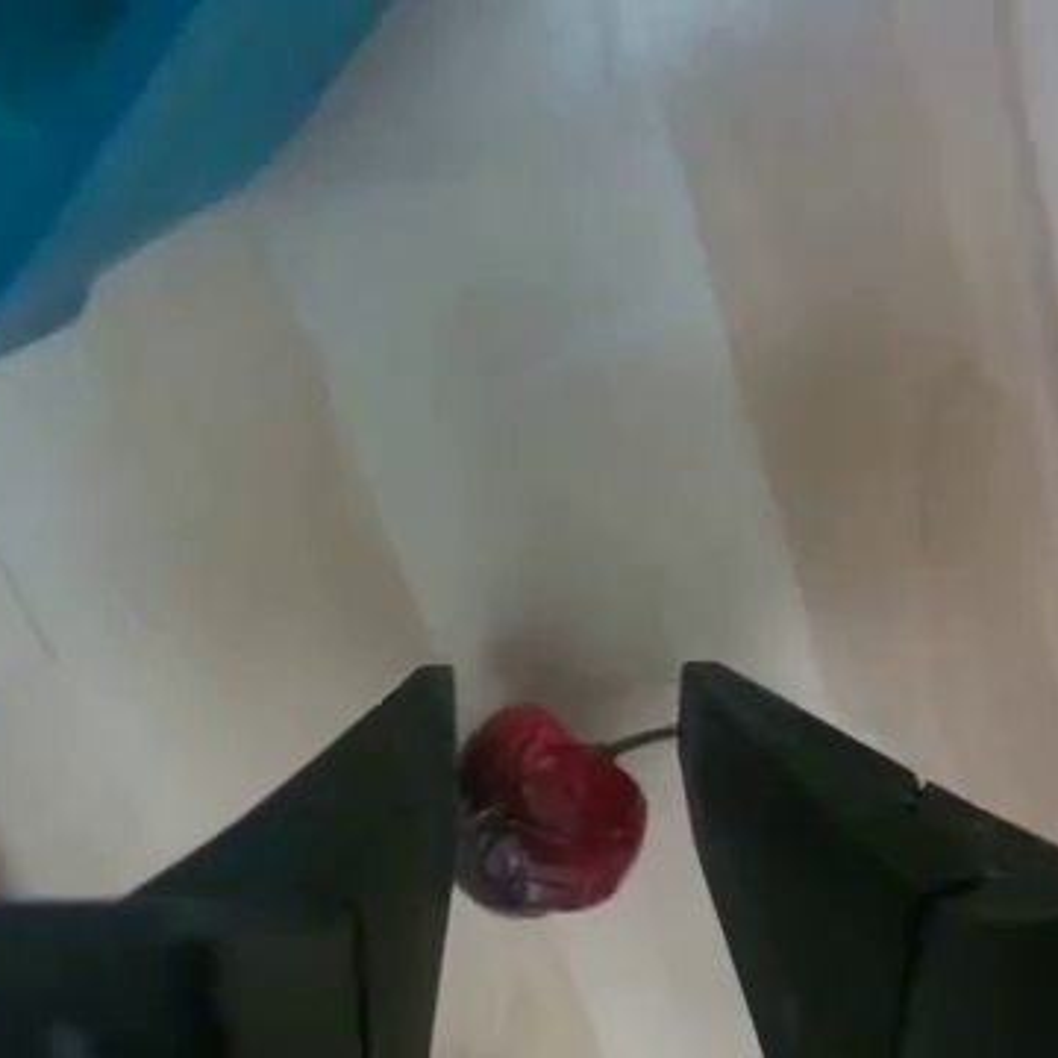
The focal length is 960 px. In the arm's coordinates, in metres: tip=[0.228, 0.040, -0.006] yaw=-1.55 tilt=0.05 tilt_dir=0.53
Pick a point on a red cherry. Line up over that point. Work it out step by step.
Red cherry: at (551, 836)
Spot straight below the gripper: (566, 655)
Gap right in the picture ~ -0.002 m
Gap up in the picture ~ -0.013 m
Picture right, in the arm's axes = (cos(yaw), sin(yaw)) = (cos(-1.55), sin(-1.55)) = (0.021, -1.000)
Picture up, in the arm's axes = (-sin(yaw), cos(yaw)) = (1.000, 0.021)
Move = gap right * picture right + gap up * picture up = -0.002 * (0.021, -1.000) + (-0.013) * (1.000, 0.021) = (-0.013, 0.002) m
Target = tip + move = (0.228, 0.040) + (-0.013, 0.002) = (0.215, 0.042) m
Distance to move = sqrt((-0.013)**2 + 0.002**2) = 0.013 m
Lined up before moving (within 0.02 m)? 0.013 < 0.02, so yes
